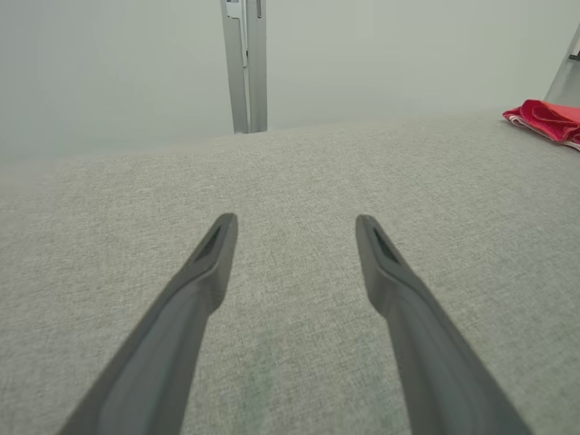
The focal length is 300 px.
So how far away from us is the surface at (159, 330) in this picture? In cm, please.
approximately 6.2cm
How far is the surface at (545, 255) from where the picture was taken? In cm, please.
approximately 19.8cm
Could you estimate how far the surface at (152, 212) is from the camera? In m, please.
approximately 0.219m
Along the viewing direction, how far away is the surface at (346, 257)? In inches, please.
approximately 7.4in
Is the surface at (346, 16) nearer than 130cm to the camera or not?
yes
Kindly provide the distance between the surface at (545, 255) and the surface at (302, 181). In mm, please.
approximately 183mm
